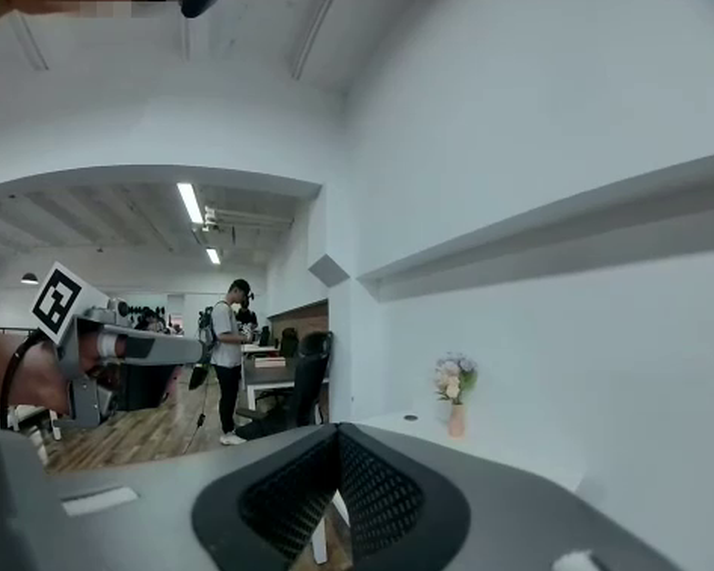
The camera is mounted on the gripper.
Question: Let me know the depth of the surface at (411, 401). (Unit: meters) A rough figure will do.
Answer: 1.10 m

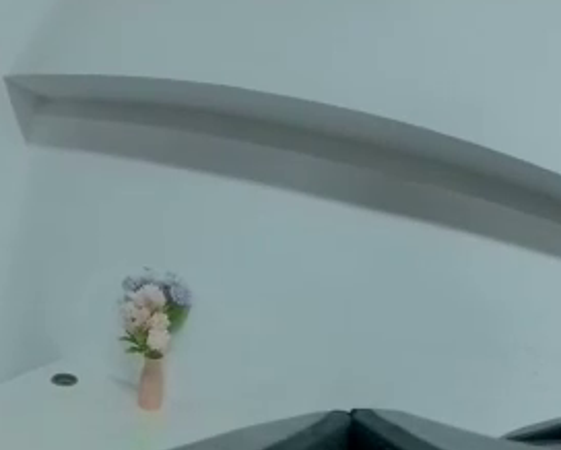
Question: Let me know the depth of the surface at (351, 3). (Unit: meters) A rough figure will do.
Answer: 0.62 m

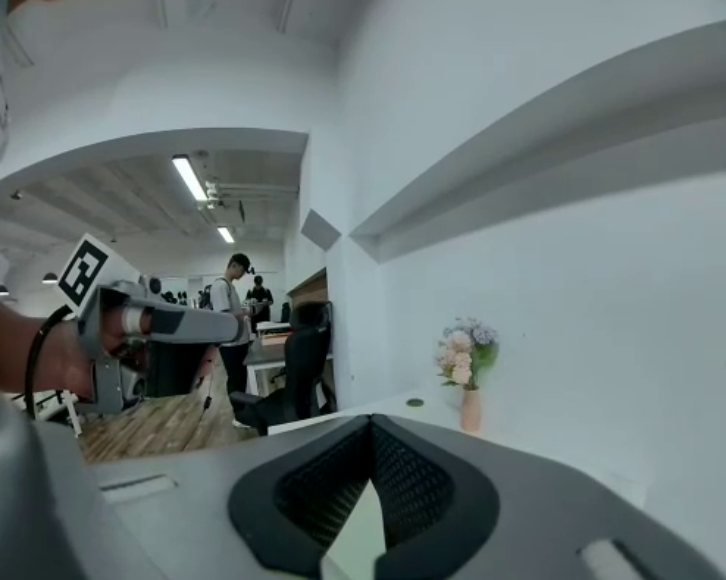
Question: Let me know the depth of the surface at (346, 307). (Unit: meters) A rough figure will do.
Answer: 1.16 m

